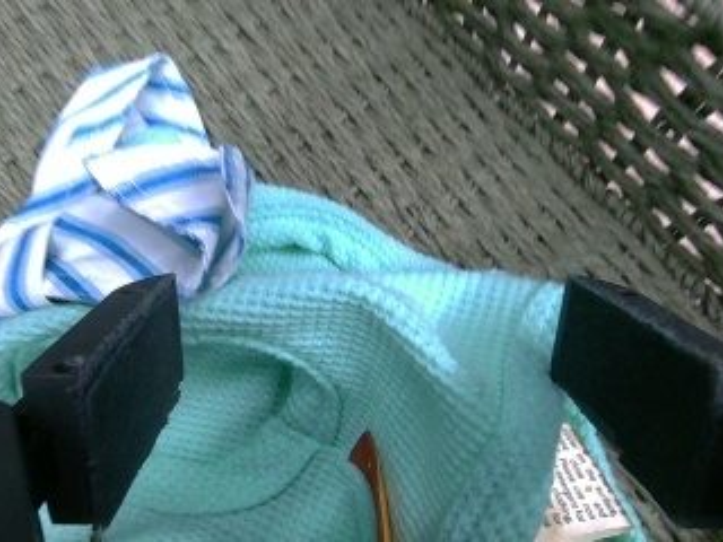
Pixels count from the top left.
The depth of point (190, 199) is 11.8 centimeters.
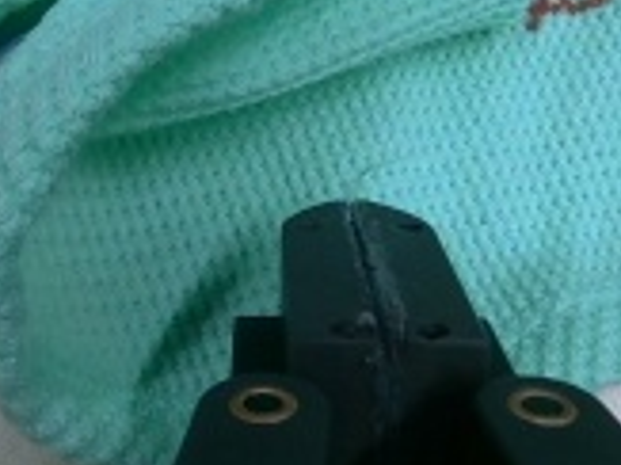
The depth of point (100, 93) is 7.9 centimeters.
